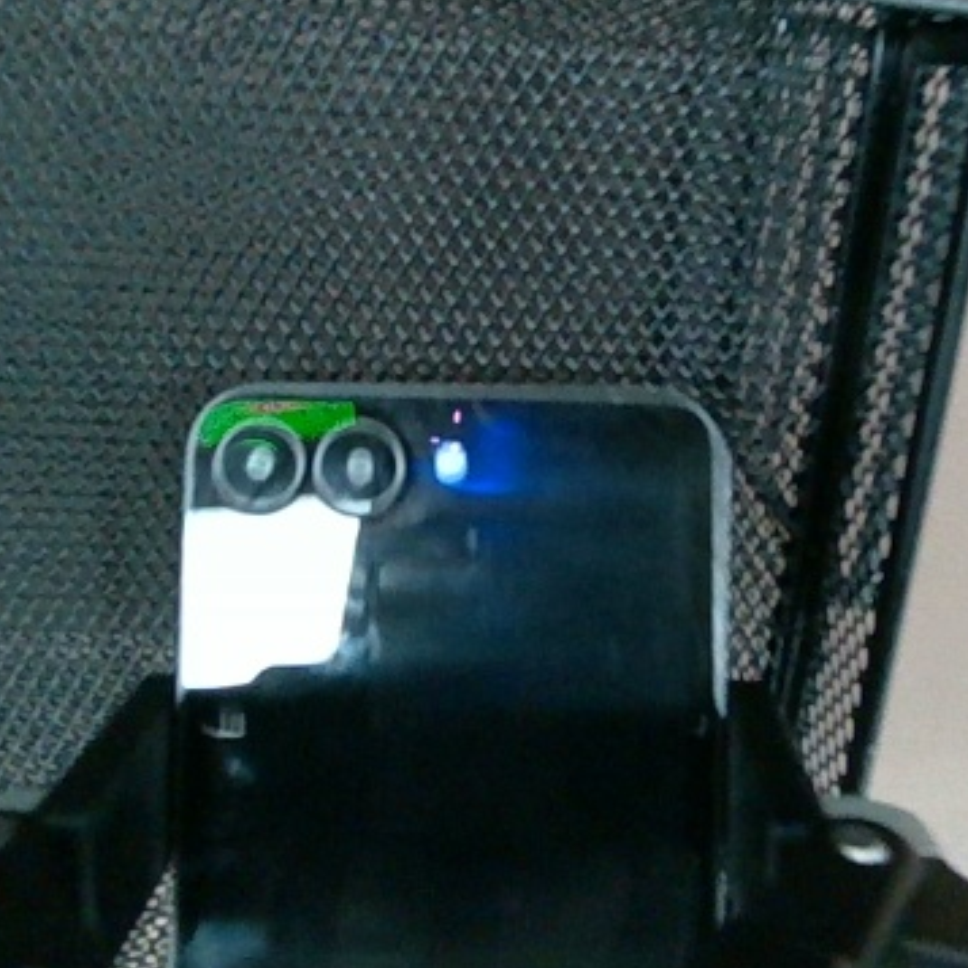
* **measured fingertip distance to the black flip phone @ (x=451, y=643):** 1.0 inches.
